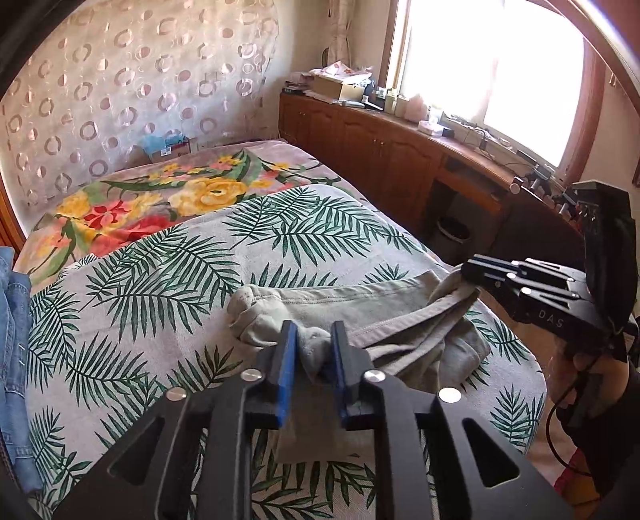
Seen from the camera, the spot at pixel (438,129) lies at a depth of 104 centimetres.
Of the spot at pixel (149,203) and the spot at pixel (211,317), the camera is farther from the spot at pixel (149,203).
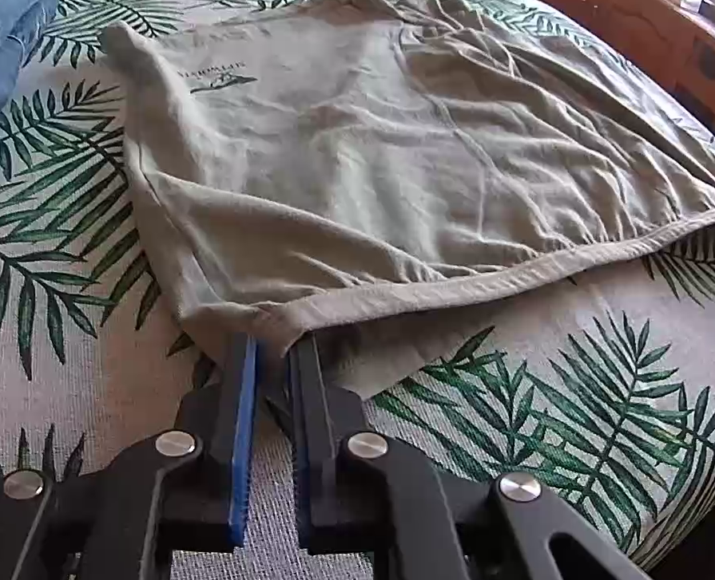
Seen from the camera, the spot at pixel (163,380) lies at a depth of 13 centimetres.
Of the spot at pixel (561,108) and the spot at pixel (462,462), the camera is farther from the spot at pixel (561,108).
